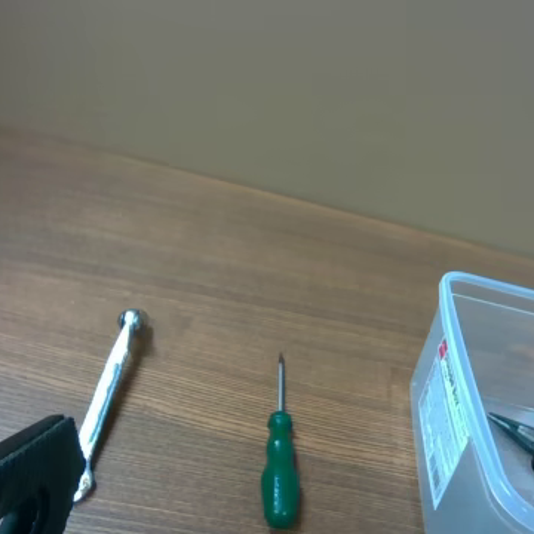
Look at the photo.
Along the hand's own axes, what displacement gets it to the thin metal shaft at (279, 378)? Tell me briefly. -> You'd move 2.4 cm left, 14.9 cm down and 20.2 cm forward.
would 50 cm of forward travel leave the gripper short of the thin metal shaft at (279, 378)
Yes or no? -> No.
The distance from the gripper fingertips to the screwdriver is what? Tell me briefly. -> 18.5 cm in a straight line.
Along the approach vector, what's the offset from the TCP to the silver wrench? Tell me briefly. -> 21.2 cm.
